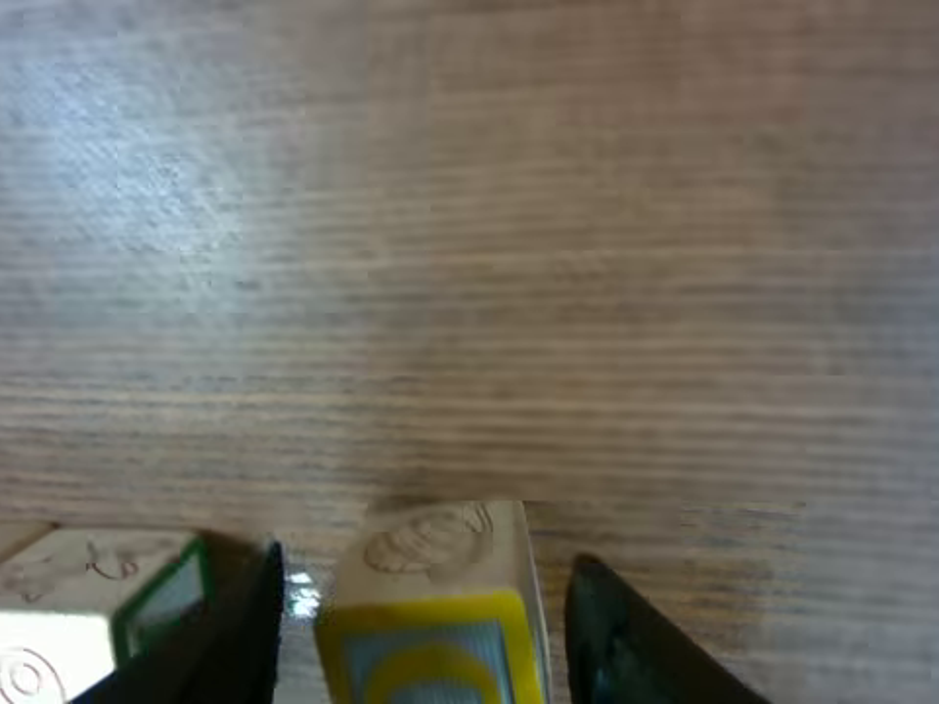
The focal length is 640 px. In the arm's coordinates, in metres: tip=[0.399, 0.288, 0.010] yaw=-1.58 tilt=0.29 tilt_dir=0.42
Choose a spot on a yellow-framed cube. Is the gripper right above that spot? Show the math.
Yellow-framed cube: at (431, 607)
Where the gripper would land: (423, 582)
Offset right in the picture ≈ 0.004 m
Offset up in the picture ≈ 0.008 m (measured in the arm's xy plane; from this camera angle, the point appears below the landing spot)
Picture right, in the arm's axes = (cos(yaw), sin(yaw)) = (cos(-1.58), sin(-1.58)) = (-0.009, -1.000)
Picture up, in the arm's axes = (-sin(yaw), cos(yaw)) = (1.000, -0.009)
Move = offset right × picture right + offset up × picture up = 0.004 × (-0.009, -1.000) + 0.008 × (1.000, -0.009) = (0.008, -0.004) m
Goal = tip + move = (0.399, 0.288) + (0.008, -0.004) = (0.407, 0.284) m
Length of the move = √(0.008² + (-0.004)²) = 0.009 m
Lined up (within 0.02 m)? 0.009 < 0.02, so yes
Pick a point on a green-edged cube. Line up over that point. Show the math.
Green-edged cube: at (79, 607)
Where the gripper would land: (423, 582)
Offset right in the picture ≈ -0.050 m
Offset up in the picture ≈ -0.002 m
Picture right, in the arm's axes = (cos(yaw), sin(yaw)) = (cos(-1.58), sin(-1.58)) = (-0.009, -1.000)
Picture up, in the arm's axes = (-sin(yaw), cos(yaw)) = (1.000, -0.009)
Move = offset right × picture right + offset up × picture up = -0.050 × (-0.009, -1.000) + (-0.002) × (1.000, -0.009) = (-0.002, 0.050) m
Goal = tip + move = (0.399, 0.288) + (-0.002, 0.050) = (0.397, 0.338) m
Length of the move = √((-0.002)² + 0.050²) = 0.050 m
Lined up before the move (within 0.02 m)? 0.050 ≥ 0.02, so no
